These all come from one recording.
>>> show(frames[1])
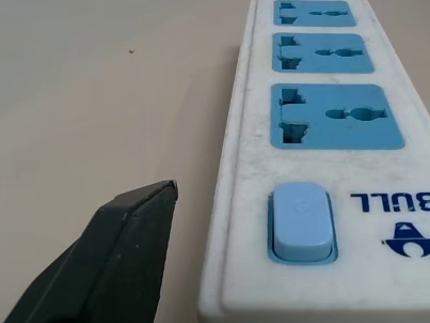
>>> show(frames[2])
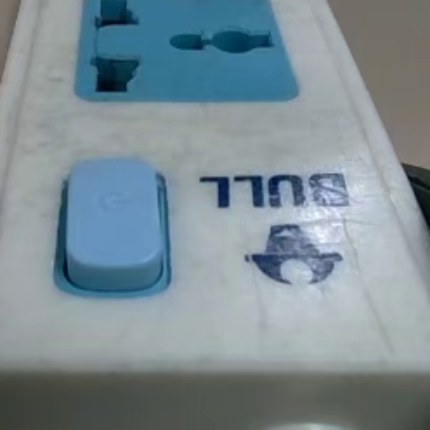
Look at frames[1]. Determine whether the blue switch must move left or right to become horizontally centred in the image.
left

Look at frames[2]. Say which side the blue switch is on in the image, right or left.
left

